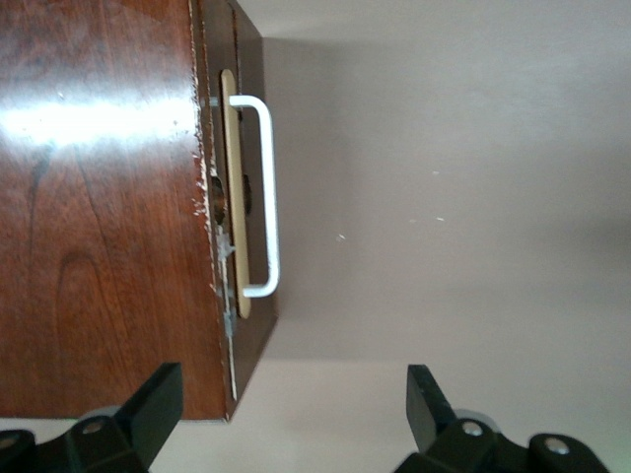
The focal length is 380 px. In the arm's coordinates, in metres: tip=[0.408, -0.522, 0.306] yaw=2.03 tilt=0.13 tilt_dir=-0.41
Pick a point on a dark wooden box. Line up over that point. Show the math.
Dark wooden box: pixel (105, 206)
Where the gripper would land: (334, 247)
Offset right in the picture ≈ -0.150 m
Offset up in the picture ≈ 0.071 m
Picture right, in the arm's axes = (cos(yaw), sin(yaw)) = (cos(2.03), sin(2.03)) = (-0.443, 0.896)
Picture up, in the arm's axes = (-sin(yaw), cos(yaw)) = (-0.896, -0.443)
Move = offset right * picture right + offset up * picture up = -0.150 * (-0.443, 0.896) + 0.071 * (-0.896, -0.443) = (0.003, -0.166) m
New position = tip + move = (0.408, -0.522) + (0.003, -0.166) = (0.411, -0.688) m
Distance to move = sqrt(0.003^2 + (-0.166)^2) = 0.166 m
Lined up already (within 0.02 m)? 0.166 >= 0.02, so no
